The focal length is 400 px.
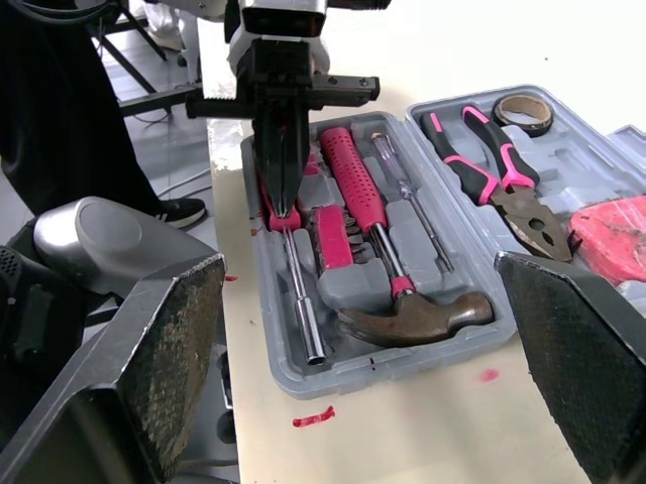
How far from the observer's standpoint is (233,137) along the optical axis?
0.331m

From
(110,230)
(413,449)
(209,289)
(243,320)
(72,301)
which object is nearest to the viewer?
(209,289)

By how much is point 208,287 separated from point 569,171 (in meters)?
0.259

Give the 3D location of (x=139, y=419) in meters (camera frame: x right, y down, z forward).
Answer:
(-0.027, 0.027, 0.058)

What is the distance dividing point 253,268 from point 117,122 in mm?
801

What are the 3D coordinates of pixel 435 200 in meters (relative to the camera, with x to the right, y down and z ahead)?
(0.068, -0.024, 0.236)

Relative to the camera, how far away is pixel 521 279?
8.9 cm

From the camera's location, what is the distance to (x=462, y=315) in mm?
189

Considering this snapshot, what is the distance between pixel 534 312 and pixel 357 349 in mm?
114

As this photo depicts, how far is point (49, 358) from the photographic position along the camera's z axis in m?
0.258

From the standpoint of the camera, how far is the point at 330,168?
0.279 metres

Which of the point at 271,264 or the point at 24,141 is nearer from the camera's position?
the point at 271,264

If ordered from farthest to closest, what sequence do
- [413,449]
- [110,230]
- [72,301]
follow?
[110,230] > [72,301] > [413,449]

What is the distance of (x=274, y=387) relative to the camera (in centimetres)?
18.7

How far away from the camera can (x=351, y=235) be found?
0.233 m

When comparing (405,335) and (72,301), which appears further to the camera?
(72,301)

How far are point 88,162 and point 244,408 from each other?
33.24 inches

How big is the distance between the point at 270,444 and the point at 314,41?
0.688 ft

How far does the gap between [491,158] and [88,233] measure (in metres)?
0.321

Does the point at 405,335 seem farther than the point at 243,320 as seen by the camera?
No

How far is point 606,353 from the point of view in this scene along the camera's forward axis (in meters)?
0.063

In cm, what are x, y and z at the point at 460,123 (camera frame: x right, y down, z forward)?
(10.5, -8.9, 29.9)

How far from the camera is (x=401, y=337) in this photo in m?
0.183
